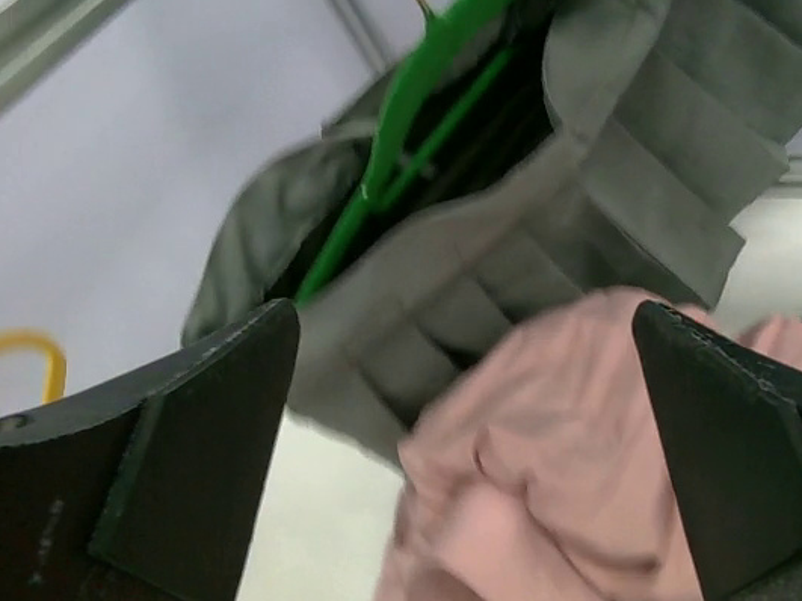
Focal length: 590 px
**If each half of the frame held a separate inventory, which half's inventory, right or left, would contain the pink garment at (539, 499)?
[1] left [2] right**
[2] right

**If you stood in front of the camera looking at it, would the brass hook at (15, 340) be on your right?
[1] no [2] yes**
[2] yes

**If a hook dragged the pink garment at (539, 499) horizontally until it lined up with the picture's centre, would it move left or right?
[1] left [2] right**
[1] left

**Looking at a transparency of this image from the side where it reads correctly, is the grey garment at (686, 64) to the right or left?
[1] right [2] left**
[1] right

